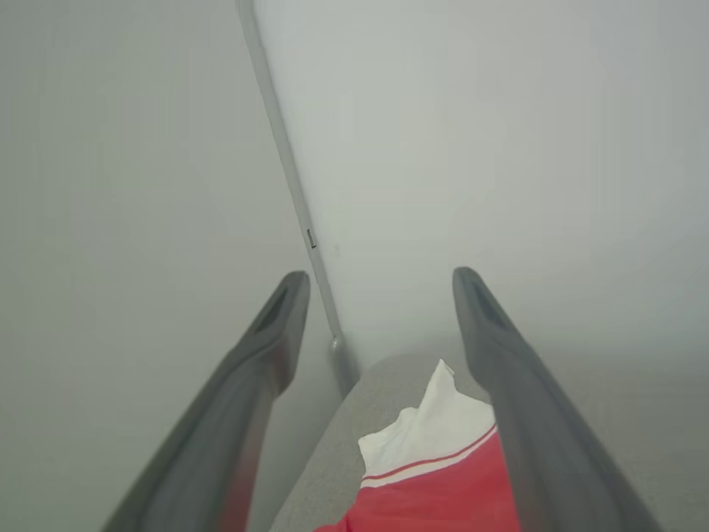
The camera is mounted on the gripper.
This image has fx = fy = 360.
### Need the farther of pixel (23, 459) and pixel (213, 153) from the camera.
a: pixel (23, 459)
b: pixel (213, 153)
b

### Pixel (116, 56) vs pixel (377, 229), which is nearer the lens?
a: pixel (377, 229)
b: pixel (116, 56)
b

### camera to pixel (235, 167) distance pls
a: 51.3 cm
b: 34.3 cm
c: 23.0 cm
a

